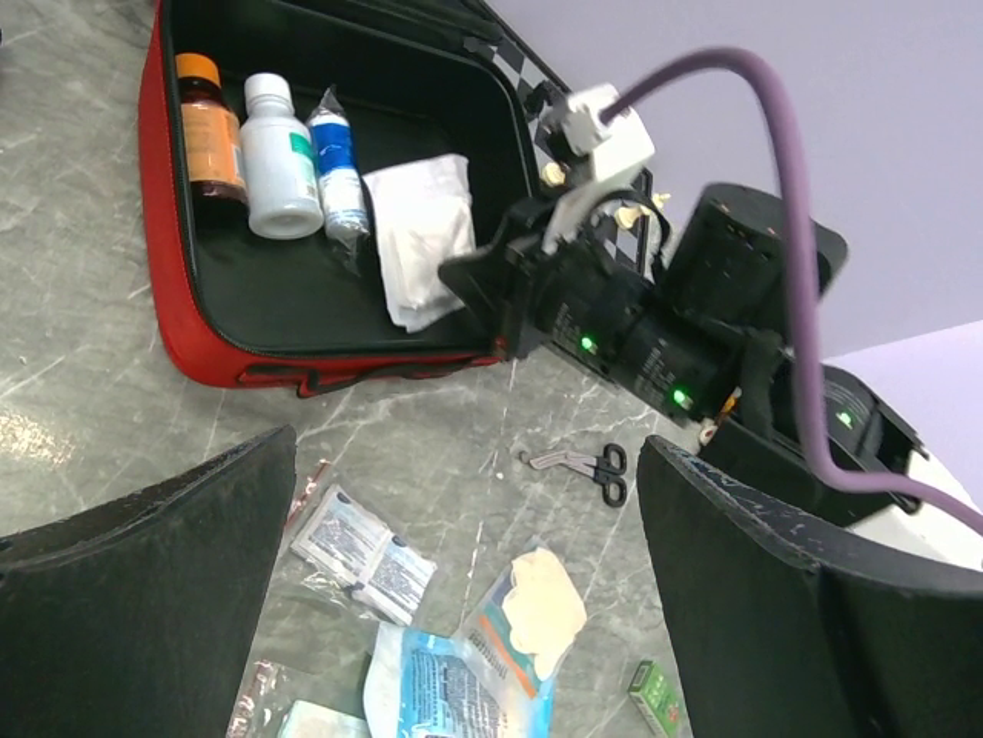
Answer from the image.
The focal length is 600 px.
With respect to the gripper, is the orange cap located on the left or on the right?
Answer: My answer: left.
hmm, the white bottle... left of my hand or right?
Answer: Left, no doubt.
